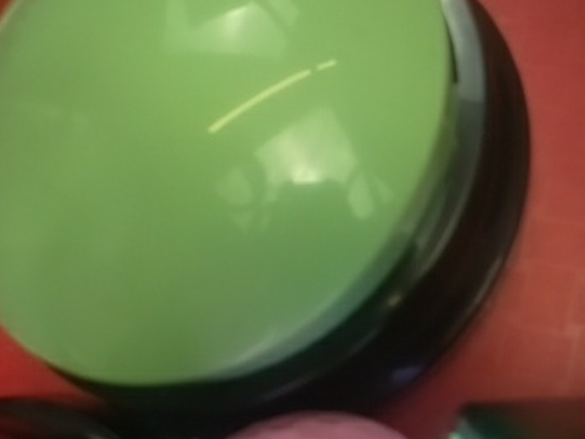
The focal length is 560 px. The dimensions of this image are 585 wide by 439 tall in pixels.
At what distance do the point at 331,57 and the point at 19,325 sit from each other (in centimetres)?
4.7

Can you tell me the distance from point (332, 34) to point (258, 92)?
0.010 meters

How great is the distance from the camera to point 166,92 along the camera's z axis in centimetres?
6.8

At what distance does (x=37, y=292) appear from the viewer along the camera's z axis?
6.6 centimetres

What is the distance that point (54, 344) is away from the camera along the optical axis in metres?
0.064

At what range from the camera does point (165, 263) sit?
0.062m

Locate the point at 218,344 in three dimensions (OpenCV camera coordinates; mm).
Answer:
(-8, 13, 58)

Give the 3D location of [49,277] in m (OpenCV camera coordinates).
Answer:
(-0.029, 0.007, 0.066)

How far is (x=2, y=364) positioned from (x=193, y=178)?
67 mm

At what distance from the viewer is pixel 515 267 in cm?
7.9

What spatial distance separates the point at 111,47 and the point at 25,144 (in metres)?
0.016

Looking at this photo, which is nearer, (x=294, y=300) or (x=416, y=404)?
(x=294, y=300)

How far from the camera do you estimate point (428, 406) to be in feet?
0.253

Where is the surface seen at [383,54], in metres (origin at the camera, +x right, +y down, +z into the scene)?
(0.010, -0.018, 0.061)

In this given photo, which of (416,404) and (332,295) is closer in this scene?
(332,295)

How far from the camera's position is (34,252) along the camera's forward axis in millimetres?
68

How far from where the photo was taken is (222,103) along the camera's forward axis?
0.065 m

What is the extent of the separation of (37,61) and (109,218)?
2.6 centimetres

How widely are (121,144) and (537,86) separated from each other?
62 millimetres

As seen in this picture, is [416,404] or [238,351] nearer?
[238,351]

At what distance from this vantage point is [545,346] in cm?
7.5
